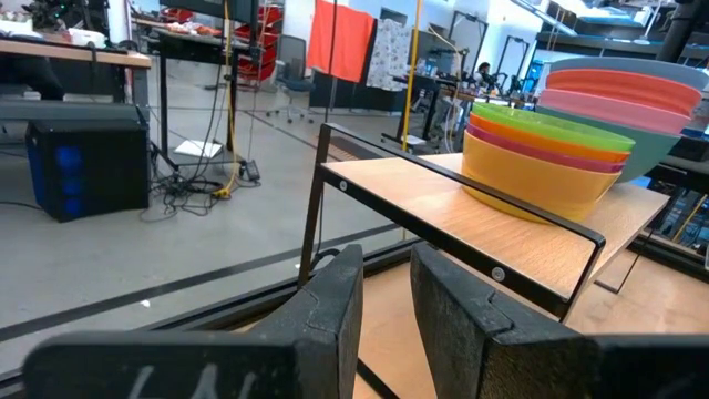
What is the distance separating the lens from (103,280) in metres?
1.443

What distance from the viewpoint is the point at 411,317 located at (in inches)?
14.29

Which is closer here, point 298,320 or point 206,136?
point 298,320

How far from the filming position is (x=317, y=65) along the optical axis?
469.7 centimetres

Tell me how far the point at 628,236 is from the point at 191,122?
3.453 metres

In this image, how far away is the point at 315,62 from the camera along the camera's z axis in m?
4.681

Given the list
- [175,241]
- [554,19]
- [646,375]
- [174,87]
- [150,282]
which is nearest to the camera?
[646,375]

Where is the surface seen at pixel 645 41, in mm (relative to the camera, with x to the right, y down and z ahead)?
(3228, -1812, 3978)

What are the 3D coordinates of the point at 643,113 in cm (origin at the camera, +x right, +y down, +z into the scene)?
(28.5, -8.9, 35.4)

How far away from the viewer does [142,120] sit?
1.848m

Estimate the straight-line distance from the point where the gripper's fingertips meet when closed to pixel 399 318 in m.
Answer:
0.268

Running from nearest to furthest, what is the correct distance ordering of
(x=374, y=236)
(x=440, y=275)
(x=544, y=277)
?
(x=440, y=275) → (x=544, y=277) → (x=374, y=236)

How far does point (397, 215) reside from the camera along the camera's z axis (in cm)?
23.8

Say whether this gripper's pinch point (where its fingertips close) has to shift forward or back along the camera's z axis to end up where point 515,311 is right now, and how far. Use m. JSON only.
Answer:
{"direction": "back", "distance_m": 0.044}

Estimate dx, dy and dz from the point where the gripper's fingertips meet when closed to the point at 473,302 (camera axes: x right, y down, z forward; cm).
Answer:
(1.3, 0.0, -4.0)

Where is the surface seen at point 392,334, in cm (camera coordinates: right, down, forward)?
(3.3, 12.3, 33.5)

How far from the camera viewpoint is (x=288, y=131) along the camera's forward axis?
13.056 feet

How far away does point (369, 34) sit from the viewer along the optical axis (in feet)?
17.051

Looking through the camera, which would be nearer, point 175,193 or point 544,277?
point 544,277

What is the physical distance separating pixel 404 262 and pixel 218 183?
2.216 metres

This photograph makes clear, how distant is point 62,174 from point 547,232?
2.043 meters

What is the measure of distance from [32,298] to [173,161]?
46.01 inches

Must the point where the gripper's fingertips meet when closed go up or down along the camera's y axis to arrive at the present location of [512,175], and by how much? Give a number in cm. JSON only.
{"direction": "up", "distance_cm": 3.8}

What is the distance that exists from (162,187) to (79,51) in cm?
83.0

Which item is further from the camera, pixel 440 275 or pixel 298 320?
pixel 440 275

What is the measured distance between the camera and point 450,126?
4418 mm

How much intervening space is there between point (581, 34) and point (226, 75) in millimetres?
4176
